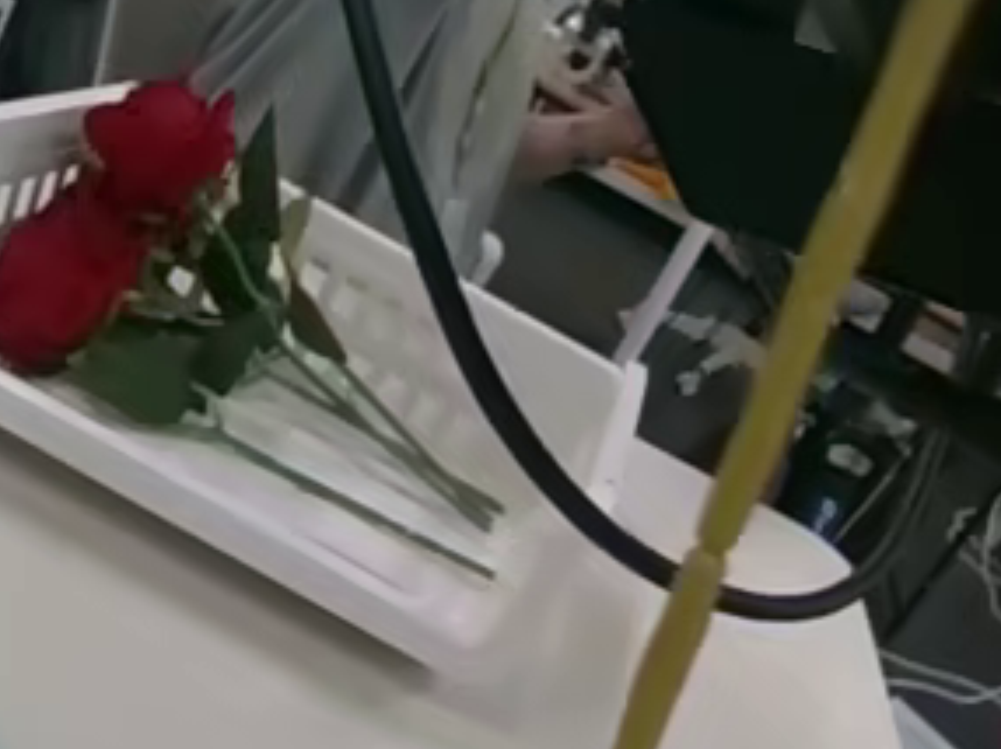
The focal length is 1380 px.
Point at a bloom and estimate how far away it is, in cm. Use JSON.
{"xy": [152, 152], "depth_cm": 71.5}
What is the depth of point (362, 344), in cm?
84.4
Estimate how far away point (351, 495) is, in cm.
75.7
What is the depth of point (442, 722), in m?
0.63
